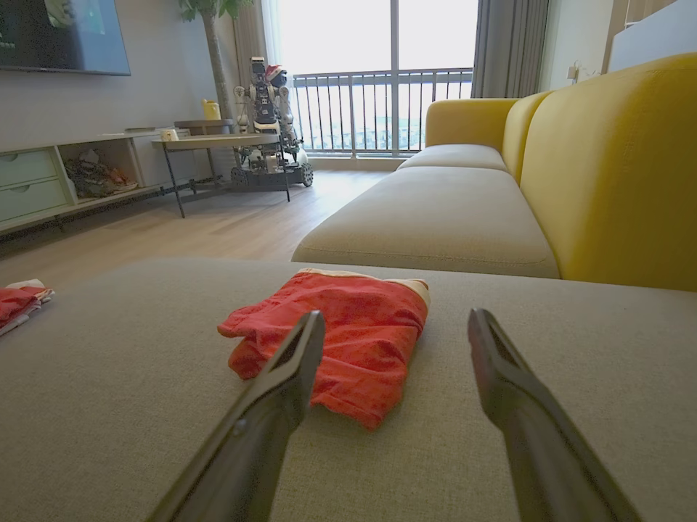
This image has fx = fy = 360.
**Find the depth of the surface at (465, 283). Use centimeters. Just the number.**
46.1

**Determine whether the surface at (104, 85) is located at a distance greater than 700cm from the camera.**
No.

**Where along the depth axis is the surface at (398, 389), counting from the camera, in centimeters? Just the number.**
26.4

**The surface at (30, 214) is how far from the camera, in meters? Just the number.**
2.011

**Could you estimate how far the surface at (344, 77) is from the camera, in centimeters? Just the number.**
405.8

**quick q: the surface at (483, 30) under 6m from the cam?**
Yes.

